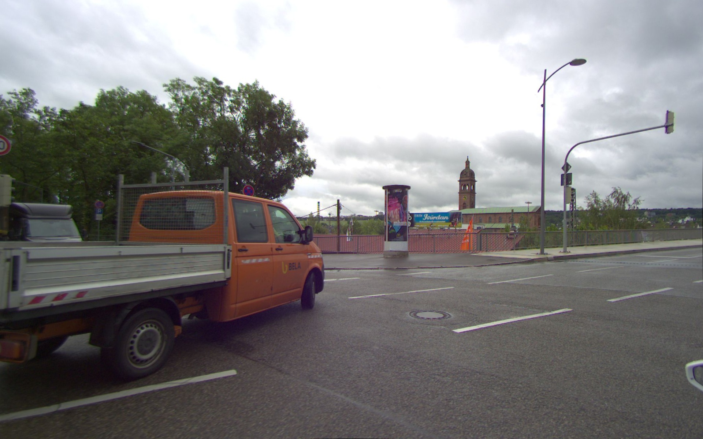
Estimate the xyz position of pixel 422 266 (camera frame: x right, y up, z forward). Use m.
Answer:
(2.74, -1.71, 14.44)

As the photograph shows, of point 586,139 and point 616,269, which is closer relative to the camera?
point 616,269

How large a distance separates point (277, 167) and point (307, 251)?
23.0m

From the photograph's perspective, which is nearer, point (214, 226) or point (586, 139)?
point (214, 226)

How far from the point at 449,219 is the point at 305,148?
87.4 feet

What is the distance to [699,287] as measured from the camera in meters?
8.44

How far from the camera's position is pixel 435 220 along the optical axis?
50.5 m

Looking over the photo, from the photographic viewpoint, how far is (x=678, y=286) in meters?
8.54

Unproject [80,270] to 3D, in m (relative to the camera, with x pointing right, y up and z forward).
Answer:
(-2.19, -0.37, 2.88)

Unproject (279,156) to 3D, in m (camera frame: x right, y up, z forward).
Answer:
(-5.47, 4.61, 26.48)

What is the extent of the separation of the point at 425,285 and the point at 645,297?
4.53 m

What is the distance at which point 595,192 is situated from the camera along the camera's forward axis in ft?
146

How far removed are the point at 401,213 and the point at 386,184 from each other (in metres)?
1.57

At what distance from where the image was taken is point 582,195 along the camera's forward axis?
4572 cm

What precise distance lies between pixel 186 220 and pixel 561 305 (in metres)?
6.57

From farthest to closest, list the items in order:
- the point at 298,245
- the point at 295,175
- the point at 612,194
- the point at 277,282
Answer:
the point at 612,194
the point at 295,175
the point at 298,245
the point at 277,282

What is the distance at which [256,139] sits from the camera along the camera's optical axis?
26.2 meters

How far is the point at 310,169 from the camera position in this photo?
2968 centimetres

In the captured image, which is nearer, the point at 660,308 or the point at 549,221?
the point at 660,308

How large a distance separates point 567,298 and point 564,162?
543 inches

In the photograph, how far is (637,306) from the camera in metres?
6.71

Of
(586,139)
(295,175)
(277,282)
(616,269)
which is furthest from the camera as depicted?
(295,175)

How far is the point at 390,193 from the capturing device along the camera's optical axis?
17879 mm
